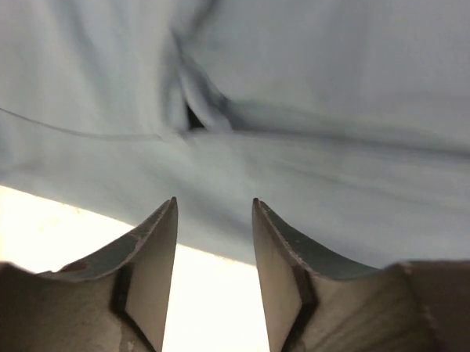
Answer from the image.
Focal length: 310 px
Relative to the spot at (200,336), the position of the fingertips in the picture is higher.
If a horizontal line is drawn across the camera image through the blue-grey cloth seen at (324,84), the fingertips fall below it.
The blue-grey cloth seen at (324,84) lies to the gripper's right.
